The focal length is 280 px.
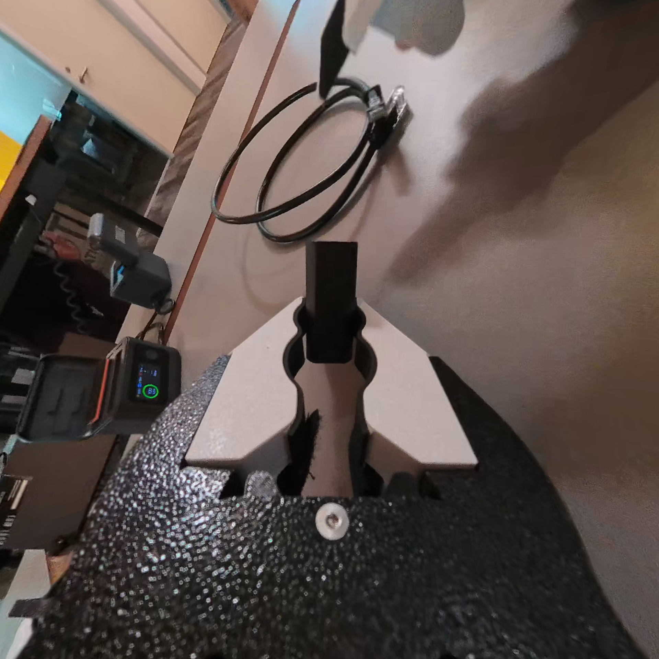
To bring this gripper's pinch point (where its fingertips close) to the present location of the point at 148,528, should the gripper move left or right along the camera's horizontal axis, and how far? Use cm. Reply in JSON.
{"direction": "left", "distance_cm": 3.4}

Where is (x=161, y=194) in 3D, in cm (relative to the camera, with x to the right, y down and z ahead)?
(-188.9, -152.2, 311.6)

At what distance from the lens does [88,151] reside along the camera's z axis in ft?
9.42

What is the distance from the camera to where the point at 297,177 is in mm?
252

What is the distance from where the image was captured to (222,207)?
333 mm

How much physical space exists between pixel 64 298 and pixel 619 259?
1.83 metres

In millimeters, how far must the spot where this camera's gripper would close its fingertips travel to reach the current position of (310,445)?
82

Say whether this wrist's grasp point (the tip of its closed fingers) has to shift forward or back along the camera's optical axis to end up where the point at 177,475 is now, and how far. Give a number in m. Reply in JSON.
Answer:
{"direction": "back", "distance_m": 0.092}

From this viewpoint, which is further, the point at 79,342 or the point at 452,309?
the point at 79,342

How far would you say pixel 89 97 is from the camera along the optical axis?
273.3 centimetres

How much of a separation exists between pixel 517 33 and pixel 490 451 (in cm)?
22.8

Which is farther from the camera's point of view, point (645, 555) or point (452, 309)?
point (452, 309)

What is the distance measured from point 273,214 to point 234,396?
156 millimetres

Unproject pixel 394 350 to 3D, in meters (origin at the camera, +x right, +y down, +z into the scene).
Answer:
(0.023, 0.007, 0.098)

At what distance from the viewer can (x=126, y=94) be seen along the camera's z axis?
117.98 inches

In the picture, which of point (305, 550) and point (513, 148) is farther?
point (513, 148)

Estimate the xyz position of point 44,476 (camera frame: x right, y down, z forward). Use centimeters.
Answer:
(-34.1, 17.5, 33.0)

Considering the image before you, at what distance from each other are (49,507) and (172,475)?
446mm

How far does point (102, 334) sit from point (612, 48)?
1.94 m

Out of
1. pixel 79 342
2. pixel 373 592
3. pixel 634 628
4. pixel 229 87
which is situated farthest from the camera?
pixel 229 87

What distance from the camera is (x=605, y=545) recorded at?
0.272ft

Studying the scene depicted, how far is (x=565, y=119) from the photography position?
0.13 m

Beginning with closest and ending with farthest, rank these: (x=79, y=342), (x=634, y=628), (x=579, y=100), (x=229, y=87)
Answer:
(x=634, y=628), (x=579, y=100), (x=79, y=342), (x=229, y=87)

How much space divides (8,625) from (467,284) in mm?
614

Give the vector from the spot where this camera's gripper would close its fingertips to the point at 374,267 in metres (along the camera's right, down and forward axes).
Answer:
(0.027, -0.022, 0.015)

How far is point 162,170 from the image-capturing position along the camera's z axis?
3.38 m

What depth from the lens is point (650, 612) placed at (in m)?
0.07
